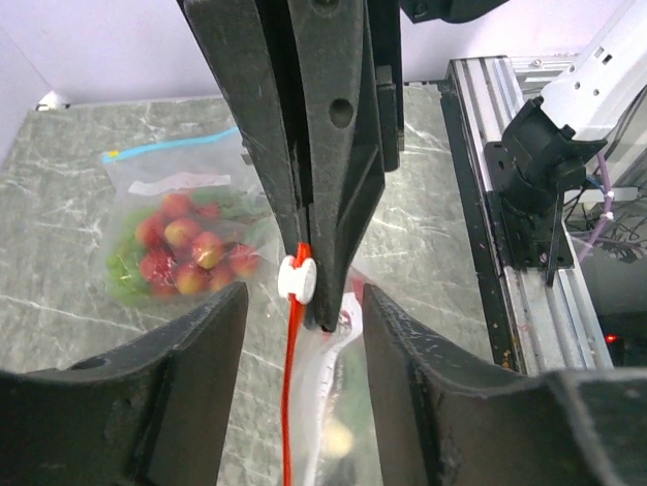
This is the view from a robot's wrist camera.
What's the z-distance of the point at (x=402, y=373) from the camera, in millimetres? The point at (x=402, y=373) sits about 87 millimetres away.
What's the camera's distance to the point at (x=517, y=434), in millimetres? Roughly 43 millimetres from the viewpoint.
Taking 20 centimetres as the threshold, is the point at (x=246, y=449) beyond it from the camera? yes
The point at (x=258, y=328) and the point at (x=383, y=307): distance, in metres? Straight line: 0.367 metres.
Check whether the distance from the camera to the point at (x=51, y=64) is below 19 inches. no
